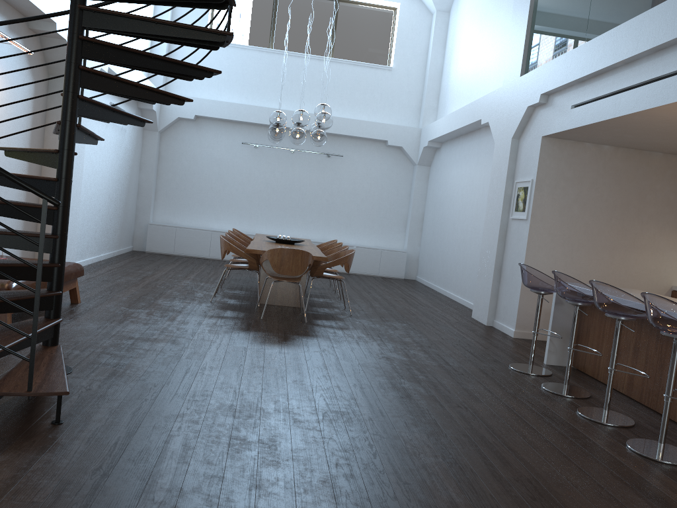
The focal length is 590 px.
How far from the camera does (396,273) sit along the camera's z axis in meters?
13.0

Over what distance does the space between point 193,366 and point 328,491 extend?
6.78 feet

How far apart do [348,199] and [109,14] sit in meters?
9.52

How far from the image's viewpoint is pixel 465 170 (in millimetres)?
10567

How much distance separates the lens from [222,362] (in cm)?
469

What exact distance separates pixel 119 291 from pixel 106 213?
3.38 m

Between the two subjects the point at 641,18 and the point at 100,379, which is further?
the point at 641,18

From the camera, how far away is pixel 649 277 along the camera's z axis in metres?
7.46

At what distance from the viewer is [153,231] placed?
12316 millimetres

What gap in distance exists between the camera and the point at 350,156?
1310 cm

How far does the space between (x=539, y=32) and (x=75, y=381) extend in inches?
262

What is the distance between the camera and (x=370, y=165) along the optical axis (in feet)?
43.2

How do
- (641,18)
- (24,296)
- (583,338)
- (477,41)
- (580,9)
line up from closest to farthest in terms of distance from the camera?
(24,296) < (641,18) < (583,338) < (580,9) < (477,41)

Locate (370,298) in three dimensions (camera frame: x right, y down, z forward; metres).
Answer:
(0.51, 0.71, 9.32)

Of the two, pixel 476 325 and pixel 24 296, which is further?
pixel 476 325

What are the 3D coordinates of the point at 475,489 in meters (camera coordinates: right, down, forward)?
(0.69, 1.17, 2.93)

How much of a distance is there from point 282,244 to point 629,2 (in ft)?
16.7

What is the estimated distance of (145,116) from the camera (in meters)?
12.0

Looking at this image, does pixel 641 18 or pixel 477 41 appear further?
pixel 477 41

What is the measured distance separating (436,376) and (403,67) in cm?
962

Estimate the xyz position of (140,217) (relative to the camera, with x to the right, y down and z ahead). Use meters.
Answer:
(-4.19, -0.76, 12.41)

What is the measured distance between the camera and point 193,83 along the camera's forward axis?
12.6m

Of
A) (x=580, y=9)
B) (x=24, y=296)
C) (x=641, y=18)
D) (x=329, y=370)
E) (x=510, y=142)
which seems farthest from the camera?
(x=510, y=142)
